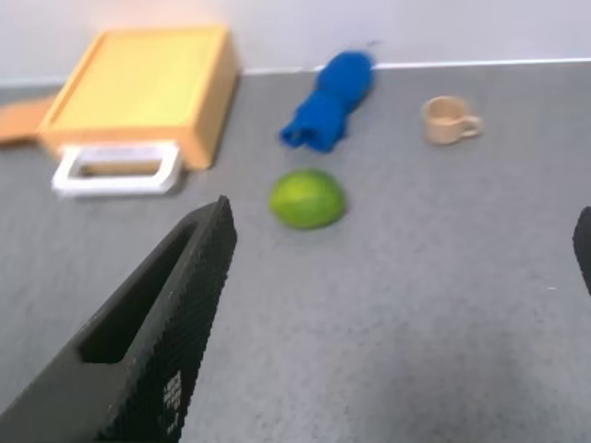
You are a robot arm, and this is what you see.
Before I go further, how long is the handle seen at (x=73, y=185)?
15.3 cm.
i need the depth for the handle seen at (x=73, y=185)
55.9 cm.
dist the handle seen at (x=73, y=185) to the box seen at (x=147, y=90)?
14.9 cm.
